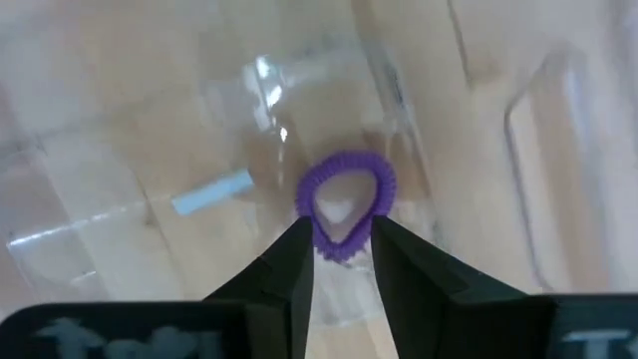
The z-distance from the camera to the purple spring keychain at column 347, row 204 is 17.1 cm.
